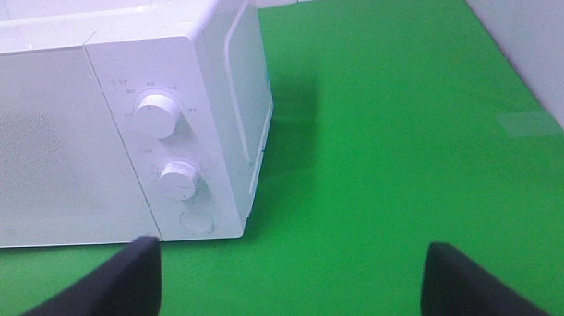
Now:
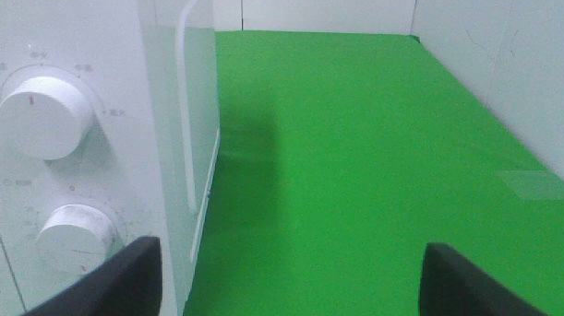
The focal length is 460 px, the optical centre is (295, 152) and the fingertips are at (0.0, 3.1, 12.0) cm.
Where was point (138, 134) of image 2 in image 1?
[204, 121]
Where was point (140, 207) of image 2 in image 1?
[211, 161]
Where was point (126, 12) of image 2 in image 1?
[191, 58]
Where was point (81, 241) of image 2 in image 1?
[181, 181]
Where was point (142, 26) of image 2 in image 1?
[200, 62]
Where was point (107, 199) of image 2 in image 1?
[192, 157]
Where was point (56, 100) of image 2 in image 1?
[161, 108]
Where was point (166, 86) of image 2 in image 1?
[218, 90]
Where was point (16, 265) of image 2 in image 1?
[149, 196]
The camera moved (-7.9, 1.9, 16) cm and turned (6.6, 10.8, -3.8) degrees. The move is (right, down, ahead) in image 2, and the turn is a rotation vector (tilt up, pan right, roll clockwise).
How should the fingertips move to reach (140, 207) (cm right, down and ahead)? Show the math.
Same point in image 1: (211, 161)
Lens distortion: small, but the shift is too small to rely on once the turn is undone
Depth ~ 25.8 cm
Right of the camera = (x - centre x) * depth / focal length = (140 - 295) * 25.8 / 460 = -8.7 cm
Down from the camera = (y - centre y) * depth / focal length = (207 - 152) * 25.8 / 460 = 3.1 cm
Offset = (right, down, depth) - fingertips = (-8.7, 3.1, 25.8) - (0.0, 3.1, 12.0) = (-8.7, 0.0, 13.8) cm
If I closed now, would that point be between the fingertips? no
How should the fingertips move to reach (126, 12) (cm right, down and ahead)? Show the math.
Same point in image 1: (191, 58)
Lens distortion: small
With the camera's turn undone = (191, 58) rotated by (-6.6, -10.8, 3.8) degrees = (103, 98)
Parallax in y = 98 - 12 = 86 px
Pixels from centre = 98 - 152 = -54 px
Depth = (focal length * move down - pixels from centre * move ahead) / parallax = (460 * 1.9 - (-54) * 16) / 86 = (874 - (-864)) / 86 = 1738 / 86 = 20.2 cm
Right of the camera = (x - centre x) * depth / focal length = (126 - 295) * 20.2 / 460 = -7.4 cm
Down from the camera = (y - centre y) * depth / focal length = (12 - 152) * 20.2 / 460 = -6.1 cm
Offset = (right, down, depth) - fingertips = (-7.4, -6.1, 20.2) - (0.0, 3.1, 12.0) = (-7.4, -9.2, 8.2) cm
If I closed now, would that point be between the fingertips? no
